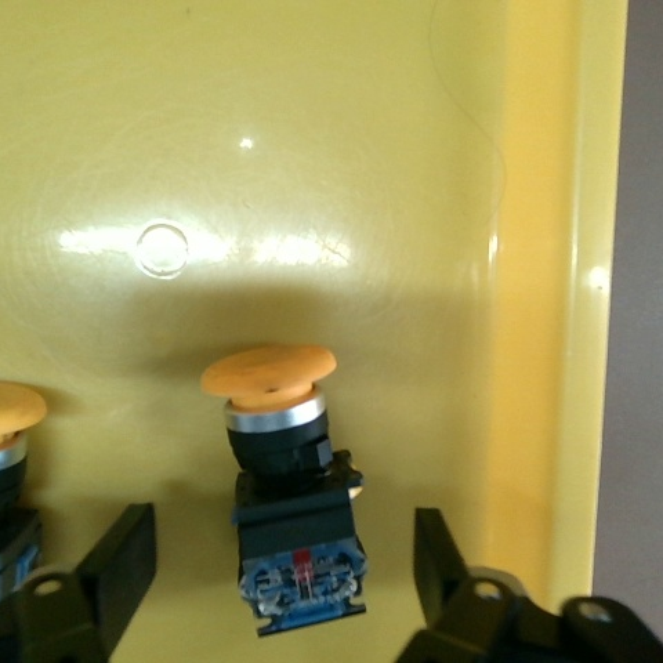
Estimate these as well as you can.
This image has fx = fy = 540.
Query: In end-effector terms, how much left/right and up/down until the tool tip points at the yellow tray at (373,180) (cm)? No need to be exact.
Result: right: 3 cm; up: 11 cm
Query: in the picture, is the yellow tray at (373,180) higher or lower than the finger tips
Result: higher
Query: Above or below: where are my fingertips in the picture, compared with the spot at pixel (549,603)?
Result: above
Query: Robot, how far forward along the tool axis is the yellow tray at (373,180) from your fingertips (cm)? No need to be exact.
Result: 2 cm
